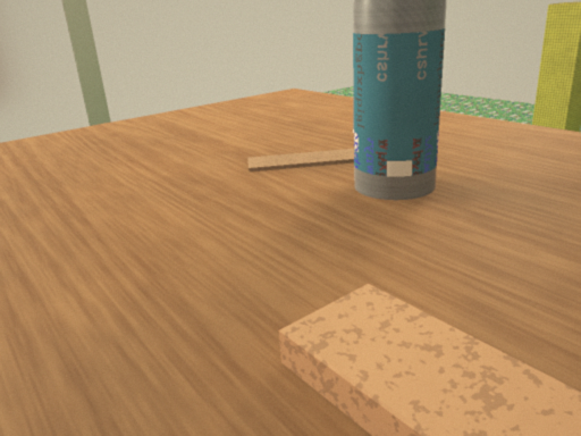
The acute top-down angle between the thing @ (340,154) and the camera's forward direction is 86°.
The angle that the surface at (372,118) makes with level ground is 90°.
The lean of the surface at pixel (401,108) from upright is 0°.
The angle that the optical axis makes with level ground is 24°.
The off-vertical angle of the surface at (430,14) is 0°.
